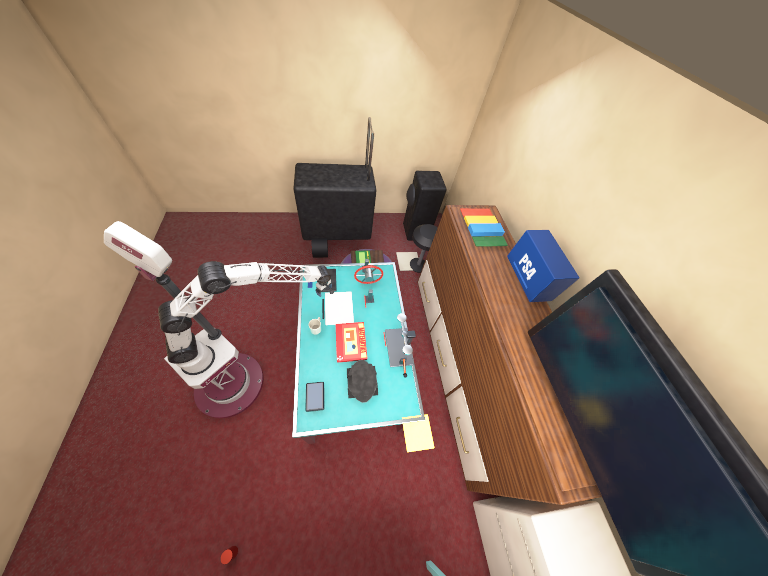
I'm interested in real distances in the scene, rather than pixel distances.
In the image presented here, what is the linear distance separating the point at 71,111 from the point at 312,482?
11.981 feet

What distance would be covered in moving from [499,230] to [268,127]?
2544 mm

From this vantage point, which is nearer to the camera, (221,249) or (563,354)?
(563,354)

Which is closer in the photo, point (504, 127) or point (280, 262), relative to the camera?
point (504, 127)

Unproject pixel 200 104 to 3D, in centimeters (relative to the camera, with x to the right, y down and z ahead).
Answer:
(-175.3, -175.3, 260.3)

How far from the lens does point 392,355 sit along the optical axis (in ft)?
6.66

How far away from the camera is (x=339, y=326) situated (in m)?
2.10

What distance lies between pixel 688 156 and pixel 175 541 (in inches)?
146.81

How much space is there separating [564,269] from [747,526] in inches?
47.99

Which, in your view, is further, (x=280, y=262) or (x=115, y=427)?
(x=280, y=262)

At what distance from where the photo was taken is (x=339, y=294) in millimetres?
2283

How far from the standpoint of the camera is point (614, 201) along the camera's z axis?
159.1 cm

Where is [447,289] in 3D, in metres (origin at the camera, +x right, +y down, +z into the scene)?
(0.571, 0.013, 2.448)

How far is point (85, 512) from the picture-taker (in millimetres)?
1898

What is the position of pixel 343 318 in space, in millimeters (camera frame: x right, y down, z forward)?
(-322, 242, 2163)

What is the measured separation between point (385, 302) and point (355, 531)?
1713mm

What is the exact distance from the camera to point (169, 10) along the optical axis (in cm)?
207.7

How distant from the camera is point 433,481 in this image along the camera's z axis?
7.341ft

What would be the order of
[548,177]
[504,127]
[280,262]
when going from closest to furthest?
[548,177] → [504,127] → [280,262]

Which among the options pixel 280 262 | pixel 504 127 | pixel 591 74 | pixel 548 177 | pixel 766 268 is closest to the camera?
pixel 766 268

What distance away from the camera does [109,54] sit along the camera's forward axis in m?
2.24

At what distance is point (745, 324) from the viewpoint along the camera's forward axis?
1.10 m

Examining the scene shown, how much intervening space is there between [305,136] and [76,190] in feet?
6.70
